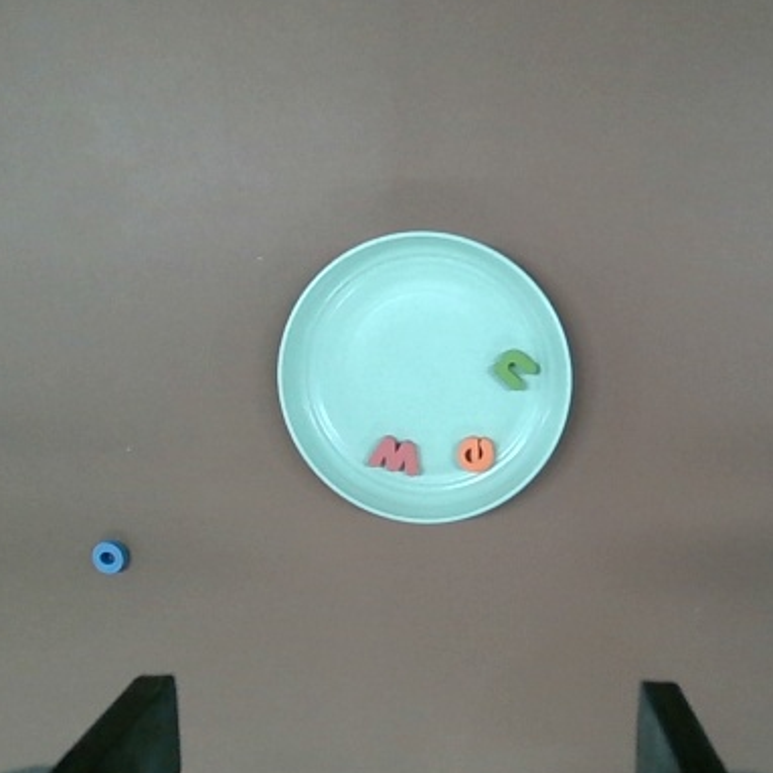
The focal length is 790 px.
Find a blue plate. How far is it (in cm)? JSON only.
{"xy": [395, 338], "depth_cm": 54.0}
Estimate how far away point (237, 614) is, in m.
0.601
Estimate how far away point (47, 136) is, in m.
0.541
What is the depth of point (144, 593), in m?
0.605
